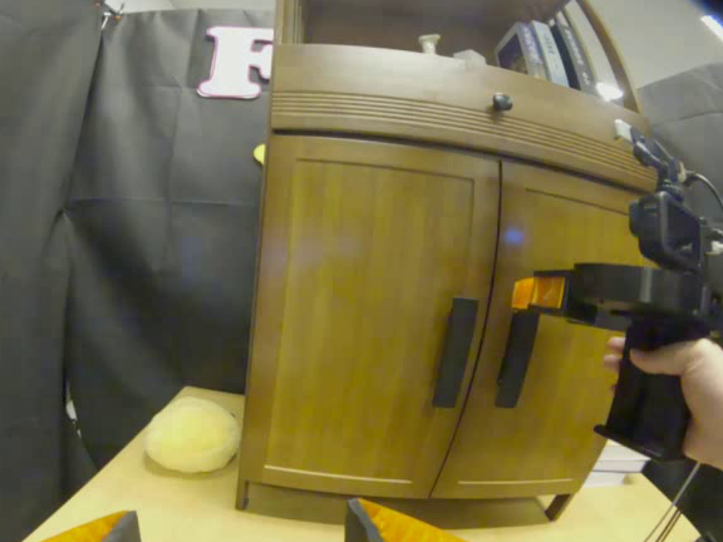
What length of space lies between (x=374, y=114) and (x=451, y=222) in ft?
0.478

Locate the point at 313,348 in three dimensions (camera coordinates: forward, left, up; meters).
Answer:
(0.408, 0.049, -0.091)

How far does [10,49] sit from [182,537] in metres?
1.020

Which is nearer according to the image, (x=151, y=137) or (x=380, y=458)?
(x=380, y=458)

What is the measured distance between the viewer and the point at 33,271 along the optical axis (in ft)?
1.899

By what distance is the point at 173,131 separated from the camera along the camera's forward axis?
752 mm

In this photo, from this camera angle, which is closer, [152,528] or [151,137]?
[152,528]

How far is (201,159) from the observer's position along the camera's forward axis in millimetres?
758

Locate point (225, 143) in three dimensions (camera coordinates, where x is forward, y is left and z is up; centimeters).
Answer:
(76.7, 26.6, 31.0)

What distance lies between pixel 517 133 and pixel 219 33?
2.603ft

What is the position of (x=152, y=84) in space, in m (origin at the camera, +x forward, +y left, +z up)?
(0.748, 0.439, 0.514)

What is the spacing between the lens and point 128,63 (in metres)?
0.735

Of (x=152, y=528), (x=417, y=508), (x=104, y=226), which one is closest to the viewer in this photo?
(x=152, y=528)

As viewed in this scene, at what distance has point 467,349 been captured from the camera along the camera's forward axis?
15.89 inches

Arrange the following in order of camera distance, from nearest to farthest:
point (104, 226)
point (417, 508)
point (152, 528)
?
1. point (152, 528)
2. point (417, 508)
3. point (104, 226)

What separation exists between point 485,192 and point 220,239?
543 millimetres

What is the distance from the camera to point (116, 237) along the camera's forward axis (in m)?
0.722

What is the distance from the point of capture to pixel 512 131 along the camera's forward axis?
0.402m

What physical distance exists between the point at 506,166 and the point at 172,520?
0.633 meters

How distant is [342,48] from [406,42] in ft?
1.318

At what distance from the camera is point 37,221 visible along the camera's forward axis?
585mm

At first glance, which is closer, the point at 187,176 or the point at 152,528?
the point at 152,528

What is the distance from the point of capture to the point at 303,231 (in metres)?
0.398
